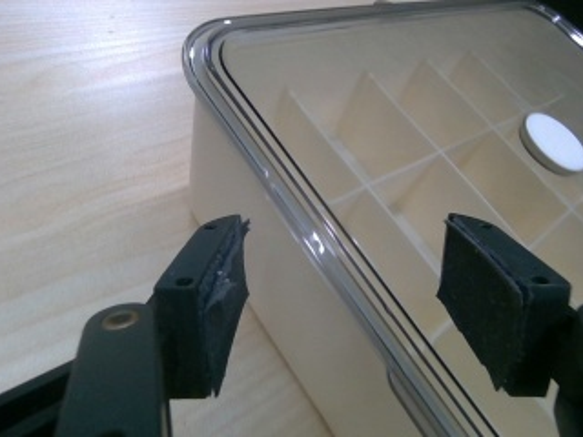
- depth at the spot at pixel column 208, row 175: 156 millimetres
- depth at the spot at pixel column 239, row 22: 152 millimetres
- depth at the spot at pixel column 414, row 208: 223 millimetres
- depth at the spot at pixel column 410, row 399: 95 millimetres
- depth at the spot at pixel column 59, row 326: 152 millimetres
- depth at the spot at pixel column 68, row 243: 169 millimetres
